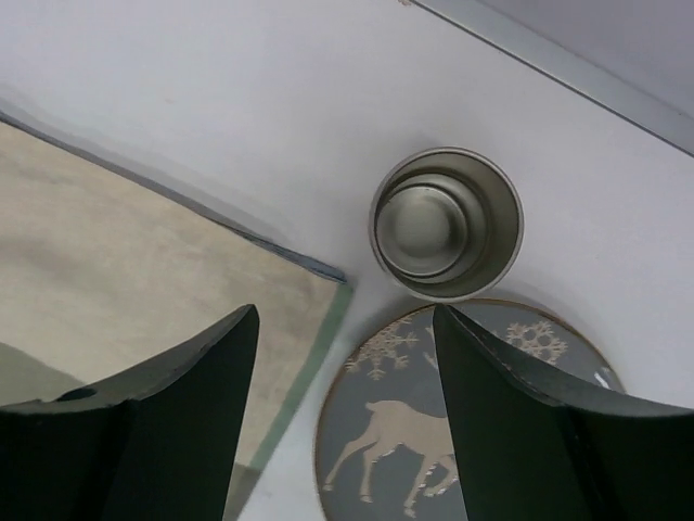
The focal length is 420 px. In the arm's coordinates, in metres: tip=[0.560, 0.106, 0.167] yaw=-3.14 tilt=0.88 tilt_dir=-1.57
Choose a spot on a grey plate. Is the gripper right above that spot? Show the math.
Grey plate: pixel (384, 409)
Going straight down, the gripper lands at: (346, 292)
Error right in the picture ≈ 0.025 m
Error up in the picture ≈ -0.080 m
Picture right, in the arm's axes = (cos(yaw), sin(yaw)) = (cos(-3.14), sin(-3.14)) = (-1.000, -0.002)
Picture up, in the arm's axes = (-sin(yaw), cos(yaw)) = (0.002, -1.000)
Move = error right × picture right + error up × picture up = 0.025 × (-1.000, -0.002) + (-0.080) × (0.002, -1.000) = (-0.025, 0.080) m
New position = tip + move = (0.560, 0.106) + (-0.025, 0.080) = (0.535, 0.186) m
Distance to move = √((-0.025)² + 0.080²) = 0.084 m
Lined up (within 0.02 m)? 0.084 ≥ 0.02, so no
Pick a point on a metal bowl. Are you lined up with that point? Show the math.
Metal bowl: pixel (447, 214)
Going straight down, the gripper lands at: (346, 292)
Error right in the picture ≈ 0.069 m
Error up in the picture ≈ 0.053 m
Picture right, in the arm's axes = (cos(yaw), sin(yaw)) = (cos(-3.14), sin(-3.14)) = (-1.000, -0.002)
Picture up, in the arm's axes = (-sin(yaw), cos(yaw)) = (0.002, -1.000)
Move = error right × picture right + error up × picture up = 0.069 × (-1.000, -0.002) + 0.053 × (0.002, -1.000) = (-0.069, -0.053) m
New position = tip + move = (0.560, 0.106) + (-0.069, -0.053) = (0.491, 0.053) m
Distance to move = √((-0.069)² + (-0.053)²) = 0.087 m
Lined up (within 0.02 m)? 0.087 ≥ 0.02, so no
